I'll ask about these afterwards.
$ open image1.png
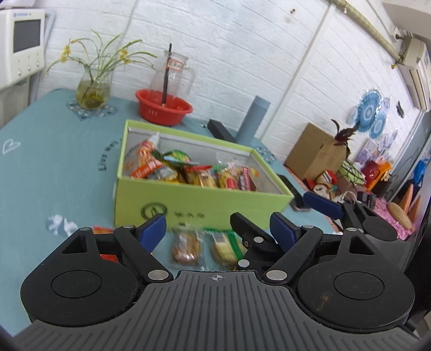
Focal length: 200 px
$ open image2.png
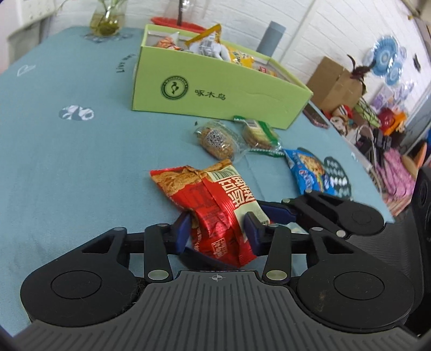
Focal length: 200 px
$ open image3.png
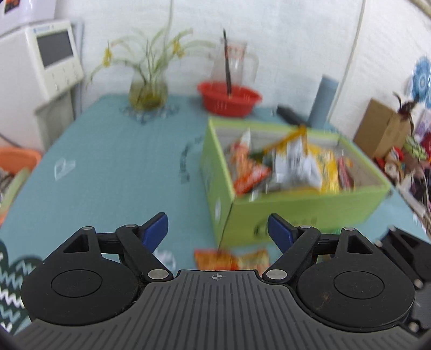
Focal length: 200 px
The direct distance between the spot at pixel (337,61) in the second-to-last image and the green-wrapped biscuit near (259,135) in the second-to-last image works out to 92.0 centimeters.
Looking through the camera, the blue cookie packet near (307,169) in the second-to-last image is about 26.3 centimeters away.
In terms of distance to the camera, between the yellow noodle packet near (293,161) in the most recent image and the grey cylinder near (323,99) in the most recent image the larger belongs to the grey cylinder.
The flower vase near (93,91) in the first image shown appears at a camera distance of 44.6 centimeters.
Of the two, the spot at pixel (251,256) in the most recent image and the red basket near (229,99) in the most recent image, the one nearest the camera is the spot at pixel (251,256) in the most recent image.
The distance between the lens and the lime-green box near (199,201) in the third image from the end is 25.9 centimeters.
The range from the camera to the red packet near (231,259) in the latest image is 21.0 centimeters.
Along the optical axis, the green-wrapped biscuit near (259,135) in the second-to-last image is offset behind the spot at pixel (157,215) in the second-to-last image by 10.9 centimeters.
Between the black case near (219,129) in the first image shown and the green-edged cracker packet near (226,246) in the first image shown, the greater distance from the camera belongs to the black case.
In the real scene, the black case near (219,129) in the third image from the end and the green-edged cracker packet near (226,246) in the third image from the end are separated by 45.3 centimeters, point to point.
